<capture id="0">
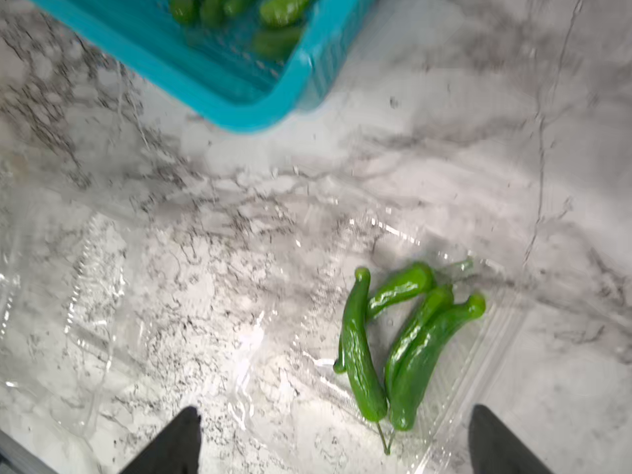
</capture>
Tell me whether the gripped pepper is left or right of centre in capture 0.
Right.
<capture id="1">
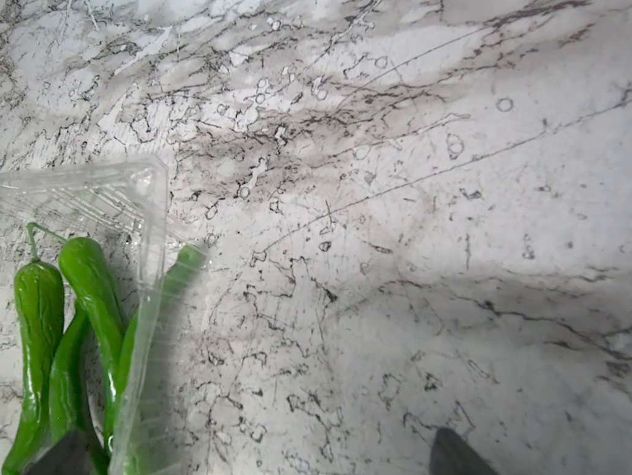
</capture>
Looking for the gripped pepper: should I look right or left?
Left.
